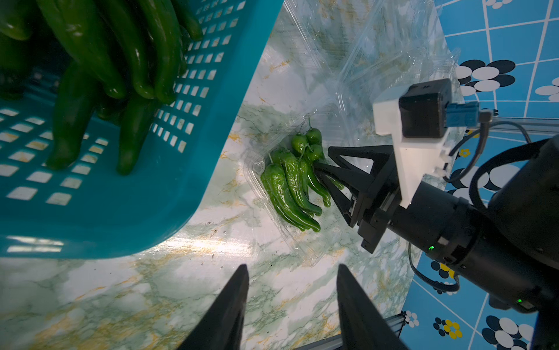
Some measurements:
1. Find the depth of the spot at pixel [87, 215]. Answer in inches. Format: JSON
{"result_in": 3.6}
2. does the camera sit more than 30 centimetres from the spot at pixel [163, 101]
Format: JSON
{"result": false}
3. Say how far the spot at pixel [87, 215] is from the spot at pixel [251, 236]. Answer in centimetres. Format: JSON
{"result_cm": 19.0}
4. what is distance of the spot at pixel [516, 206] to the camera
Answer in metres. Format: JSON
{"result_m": 0.130}
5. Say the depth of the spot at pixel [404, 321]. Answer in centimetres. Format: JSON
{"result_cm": 71.8}
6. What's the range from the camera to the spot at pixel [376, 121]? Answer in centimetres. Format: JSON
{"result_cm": 14.8}
